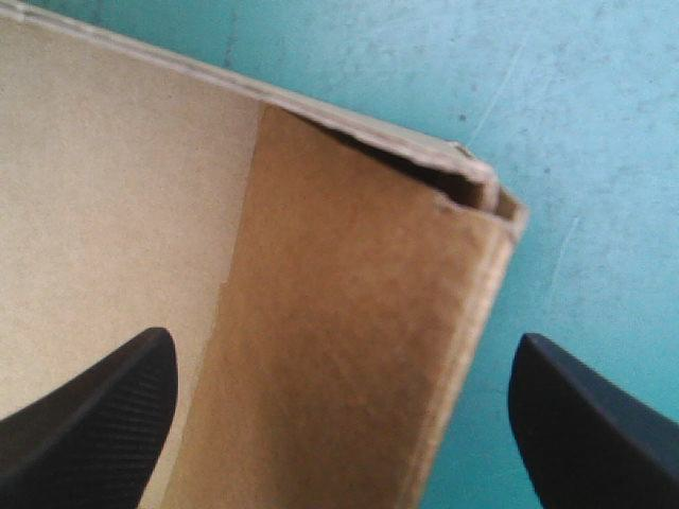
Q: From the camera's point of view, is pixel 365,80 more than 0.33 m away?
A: No.
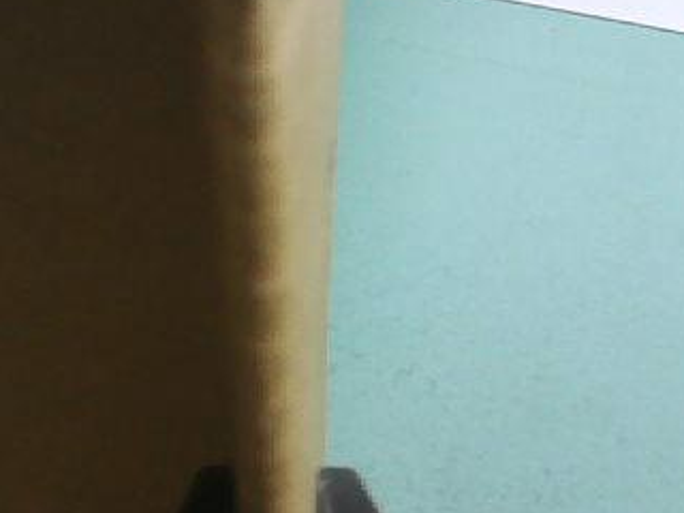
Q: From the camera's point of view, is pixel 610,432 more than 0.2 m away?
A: Yes.
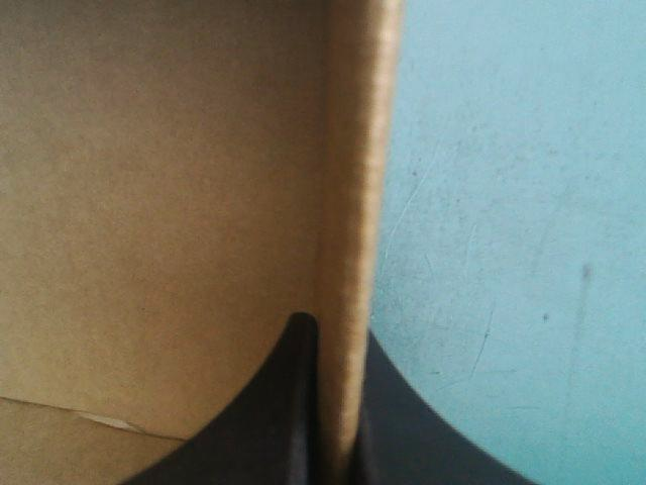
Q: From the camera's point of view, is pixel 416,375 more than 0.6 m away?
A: No.
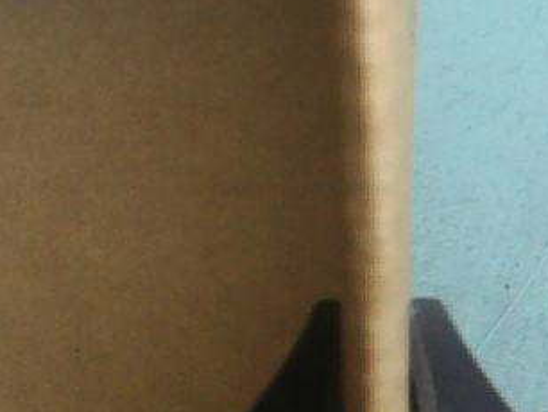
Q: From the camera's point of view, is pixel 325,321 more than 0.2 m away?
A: No.
